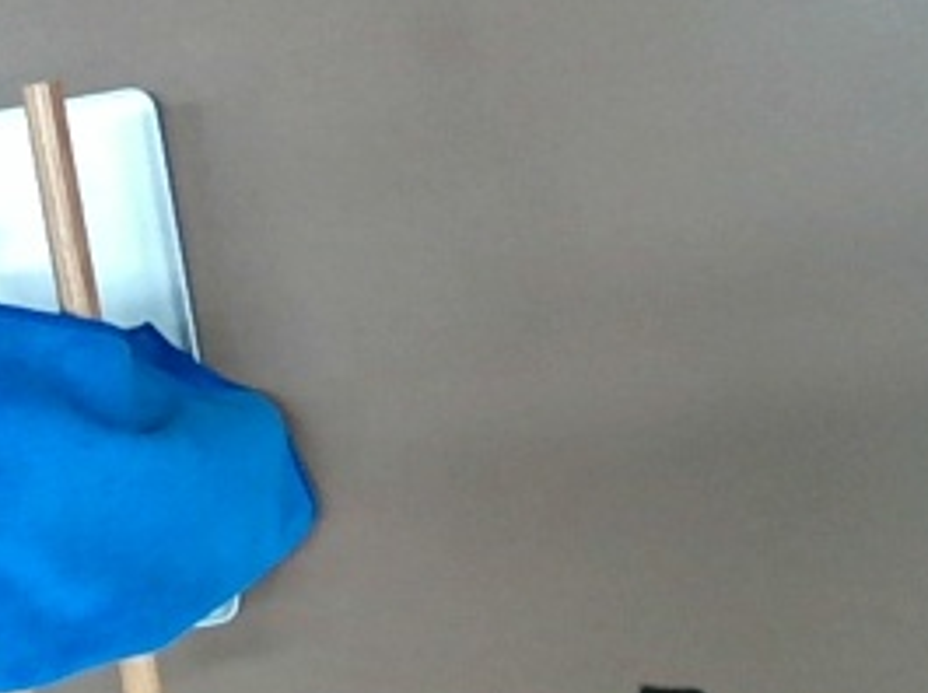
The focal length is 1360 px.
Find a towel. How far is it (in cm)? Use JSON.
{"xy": [124, 484], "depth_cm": 49.8}
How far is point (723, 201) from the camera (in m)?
0.609
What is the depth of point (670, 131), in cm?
60.8
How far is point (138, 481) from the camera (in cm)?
50.1
